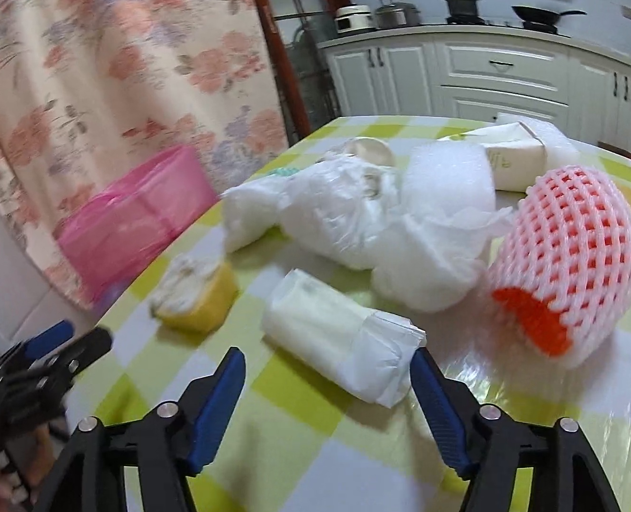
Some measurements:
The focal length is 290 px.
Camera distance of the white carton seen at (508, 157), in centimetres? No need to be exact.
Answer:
18 cm.
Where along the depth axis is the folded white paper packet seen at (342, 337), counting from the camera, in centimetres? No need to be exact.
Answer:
13 cm.
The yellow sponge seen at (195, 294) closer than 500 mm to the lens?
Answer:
Yes.
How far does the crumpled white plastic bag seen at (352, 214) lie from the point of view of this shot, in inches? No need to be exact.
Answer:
7 in.
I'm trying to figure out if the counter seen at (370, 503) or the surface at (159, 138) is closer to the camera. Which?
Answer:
The counter seen at (370, 503).
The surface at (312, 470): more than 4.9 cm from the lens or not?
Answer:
Yes.
